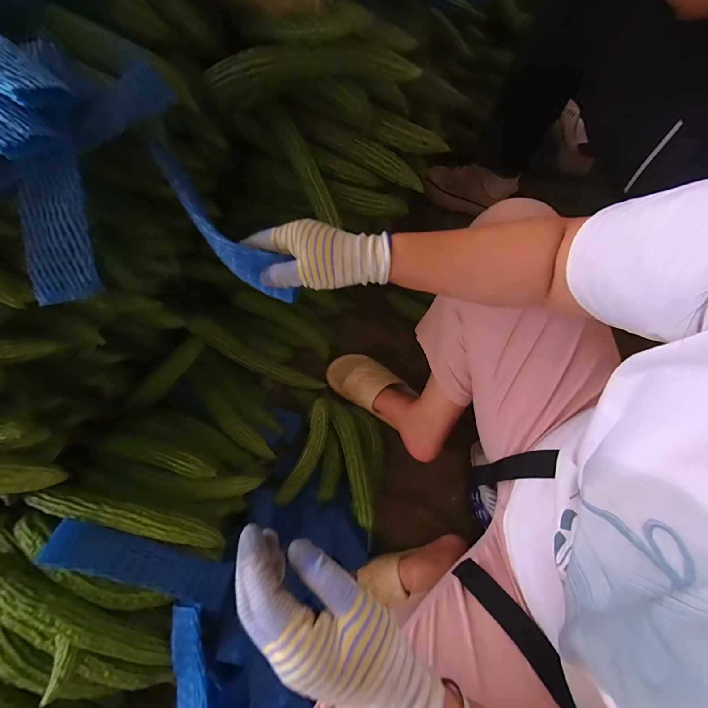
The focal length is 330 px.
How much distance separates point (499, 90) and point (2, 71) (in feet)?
3.180

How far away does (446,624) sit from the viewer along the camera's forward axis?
34.9 centimetres

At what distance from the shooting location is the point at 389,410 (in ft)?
2.073

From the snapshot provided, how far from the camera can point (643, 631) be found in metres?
0.191

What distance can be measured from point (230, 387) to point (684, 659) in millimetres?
625

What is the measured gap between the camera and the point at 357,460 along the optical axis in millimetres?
621

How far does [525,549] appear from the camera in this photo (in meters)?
0.352

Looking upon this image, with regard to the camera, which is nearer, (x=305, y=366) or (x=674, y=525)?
(x=674, y=525)

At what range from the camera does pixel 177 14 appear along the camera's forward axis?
0.424 m

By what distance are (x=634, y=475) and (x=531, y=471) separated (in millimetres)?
173

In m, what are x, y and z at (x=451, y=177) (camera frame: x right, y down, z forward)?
(0.233, -0.421, 0.797)

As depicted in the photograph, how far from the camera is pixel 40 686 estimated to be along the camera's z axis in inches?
17.27

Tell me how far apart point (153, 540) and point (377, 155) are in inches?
26.30

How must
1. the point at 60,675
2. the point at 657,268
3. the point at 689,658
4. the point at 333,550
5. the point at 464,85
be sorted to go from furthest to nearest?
the point at 464,85, the point at 333,550, the point at 60,675, the point at 657,268, the point at 689,658

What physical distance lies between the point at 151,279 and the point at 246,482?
382 millimetres

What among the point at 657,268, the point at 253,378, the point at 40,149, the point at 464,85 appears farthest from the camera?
the point at 464,85

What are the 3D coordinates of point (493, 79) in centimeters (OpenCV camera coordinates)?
(34.5, -67.7, 82.5)

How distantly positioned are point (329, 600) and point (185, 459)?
39.8 centimetres

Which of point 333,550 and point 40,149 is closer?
point 40,149

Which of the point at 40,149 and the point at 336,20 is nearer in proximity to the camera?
the point at 40,149

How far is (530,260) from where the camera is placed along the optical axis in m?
0.322

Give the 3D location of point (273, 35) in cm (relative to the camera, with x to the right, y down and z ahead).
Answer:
(-9.9, -39.5, 41.4)

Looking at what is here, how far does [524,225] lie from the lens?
31.8cm
